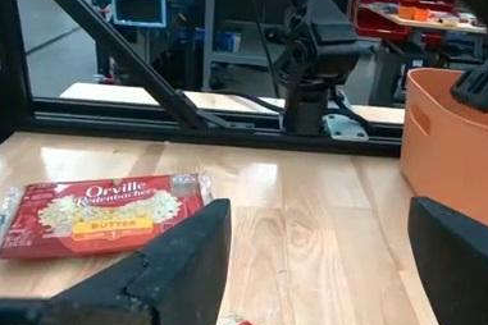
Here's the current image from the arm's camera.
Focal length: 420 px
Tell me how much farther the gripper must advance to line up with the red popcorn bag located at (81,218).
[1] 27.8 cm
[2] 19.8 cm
2
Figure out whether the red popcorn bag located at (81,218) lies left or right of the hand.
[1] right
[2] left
2
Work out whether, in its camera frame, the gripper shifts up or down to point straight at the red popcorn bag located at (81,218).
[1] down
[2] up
1
